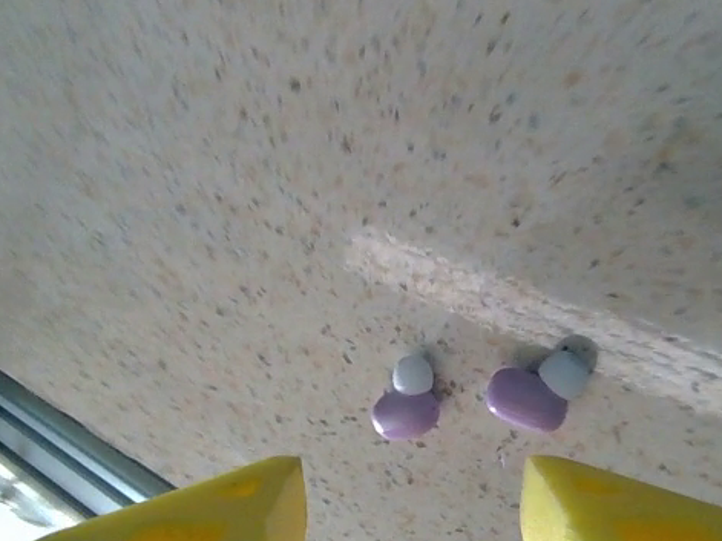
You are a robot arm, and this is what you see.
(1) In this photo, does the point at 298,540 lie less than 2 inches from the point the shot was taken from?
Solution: no
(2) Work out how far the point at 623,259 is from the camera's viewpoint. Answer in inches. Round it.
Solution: 5 inches
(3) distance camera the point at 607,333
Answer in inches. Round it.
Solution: 6 inches
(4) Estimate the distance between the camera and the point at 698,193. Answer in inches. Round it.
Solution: 5 inches
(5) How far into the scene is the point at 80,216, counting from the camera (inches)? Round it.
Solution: 10 inches
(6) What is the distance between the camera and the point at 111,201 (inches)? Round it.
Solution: 9 inches
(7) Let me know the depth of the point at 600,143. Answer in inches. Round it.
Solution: 5 inches
